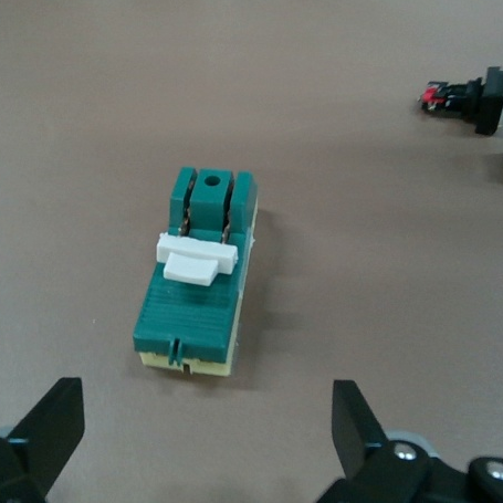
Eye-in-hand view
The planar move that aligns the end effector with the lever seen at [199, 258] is 0 inches left and 2 inches up.
